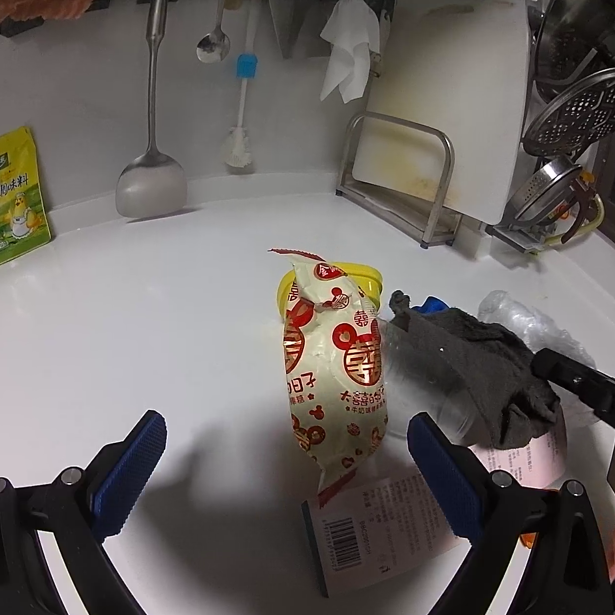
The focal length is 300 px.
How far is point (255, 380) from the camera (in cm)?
19.2
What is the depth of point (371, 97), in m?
0.387
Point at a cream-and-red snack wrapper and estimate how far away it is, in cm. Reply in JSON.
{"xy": [332, 338], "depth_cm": 12.9}
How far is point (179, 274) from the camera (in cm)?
27.3
